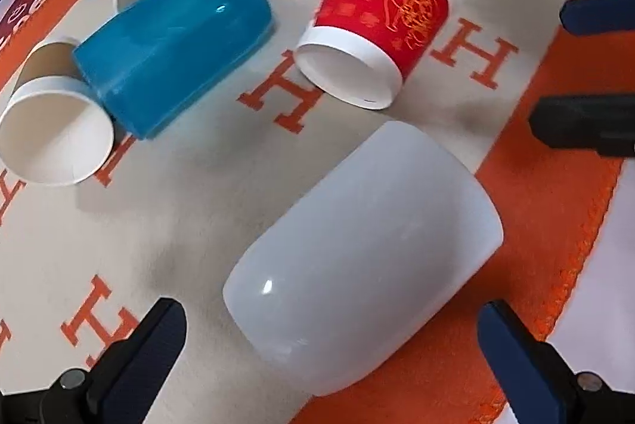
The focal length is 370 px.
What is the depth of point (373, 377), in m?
0.147
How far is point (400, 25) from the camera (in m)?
0.145
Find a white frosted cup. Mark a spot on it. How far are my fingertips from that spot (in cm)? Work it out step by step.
Where the fingertips would meet: at (326, 297), depth ≈ 13.1 cm
White frosted cup: at (377, 248), depth ≈ 10.4 cm
Forward = object depth − fingertip depth = 10.4 − 13.1 = -2.7 cm
Right of the fingertips ≈ 1.5 cm
Down from the fingertips ≈ -2.1 cm
Total distance = √(forward² + right² + down²) = √((-2.7)² + 1.5² + (-2.1)²) = 3.7 cm
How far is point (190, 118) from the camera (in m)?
0.197
